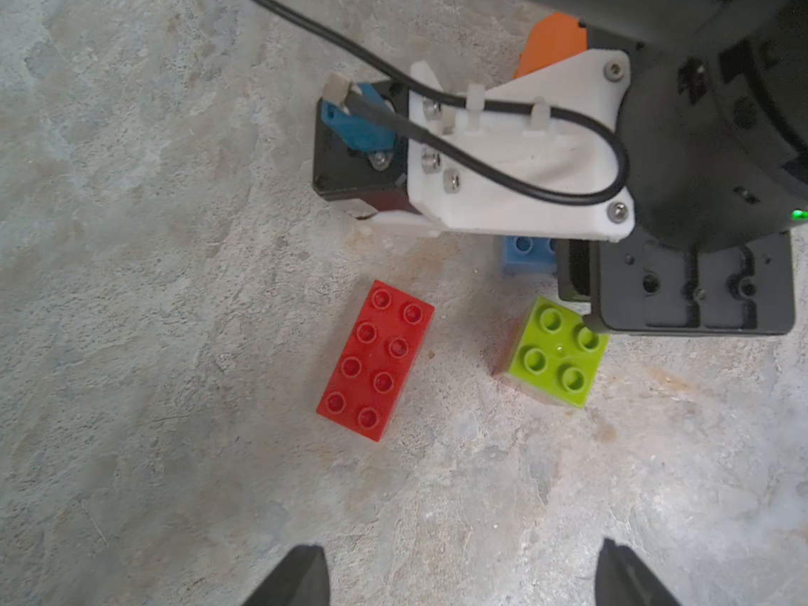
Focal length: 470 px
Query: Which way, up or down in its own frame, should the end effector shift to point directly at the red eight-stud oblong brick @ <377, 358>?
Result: The gripper should go down.
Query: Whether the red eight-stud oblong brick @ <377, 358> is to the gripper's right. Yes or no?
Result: no
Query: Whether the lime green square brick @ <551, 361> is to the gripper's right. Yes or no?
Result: yes
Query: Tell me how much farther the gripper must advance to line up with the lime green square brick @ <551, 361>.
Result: Estimated 10.3 centimeters.
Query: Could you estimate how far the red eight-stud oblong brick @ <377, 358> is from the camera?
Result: Looks like 21.5 centimeters.
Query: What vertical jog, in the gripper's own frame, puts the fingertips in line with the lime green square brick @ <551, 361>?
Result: It's 2.6 centimeters down in the gripper's frame.
